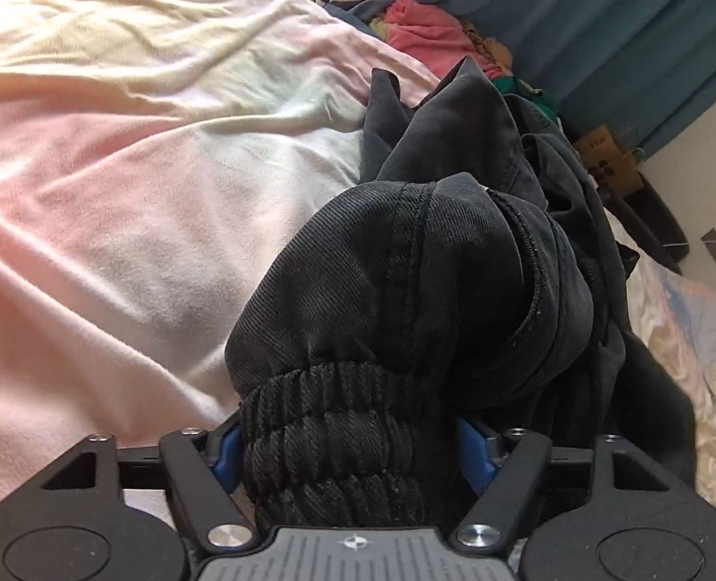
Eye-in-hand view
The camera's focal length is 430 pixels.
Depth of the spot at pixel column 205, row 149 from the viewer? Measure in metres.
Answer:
about 0.209m
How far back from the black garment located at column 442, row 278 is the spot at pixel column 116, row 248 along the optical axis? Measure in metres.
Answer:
about 0.032m
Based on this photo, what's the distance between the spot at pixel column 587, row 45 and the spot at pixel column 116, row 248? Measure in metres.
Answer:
about 1.864m
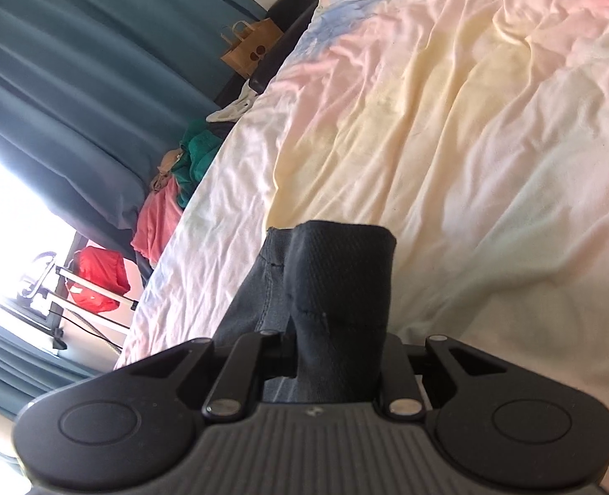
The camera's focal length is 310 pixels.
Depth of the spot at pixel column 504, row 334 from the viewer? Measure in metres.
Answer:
about 0.131m
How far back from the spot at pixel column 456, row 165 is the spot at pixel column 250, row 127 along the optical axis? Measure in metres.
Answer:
about 0.371m
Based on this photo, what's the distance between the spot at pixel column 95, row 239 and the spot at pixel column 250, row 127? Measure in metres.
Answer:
about 1.176m
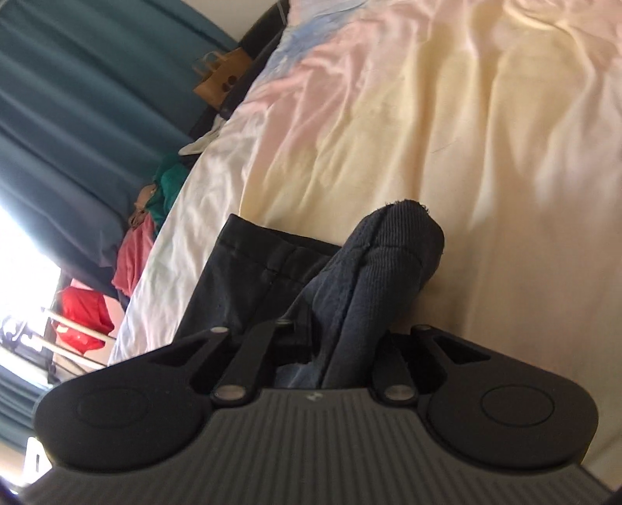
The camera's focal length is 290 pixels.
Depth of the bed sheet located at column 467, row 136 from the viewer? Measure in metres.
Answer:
about 0.145m
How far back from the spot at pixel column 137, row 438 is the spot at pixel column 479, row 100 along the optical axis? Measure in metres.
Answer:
about 0.108m
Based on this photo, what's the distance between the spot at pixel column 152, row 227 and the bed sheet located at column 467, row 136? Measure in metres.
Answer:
about 1.187m
